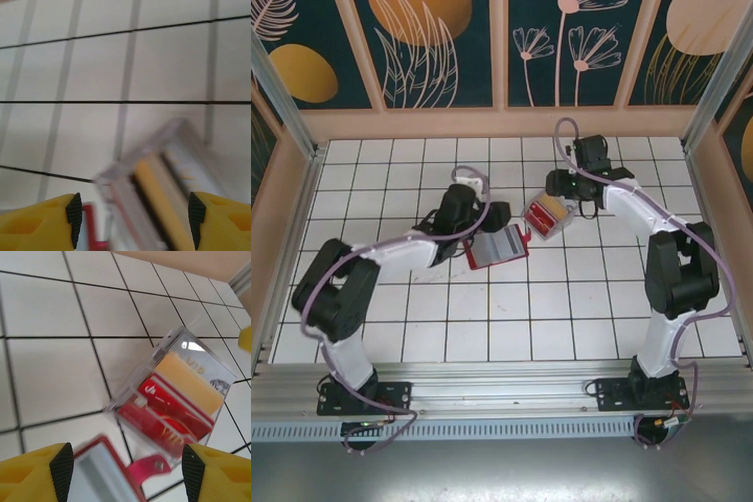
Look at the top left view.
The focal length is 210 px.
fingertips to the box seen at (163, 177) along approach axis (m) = 0.058
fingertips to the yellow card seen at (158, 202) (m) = 0.077
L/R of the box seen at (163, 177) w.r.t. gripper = right
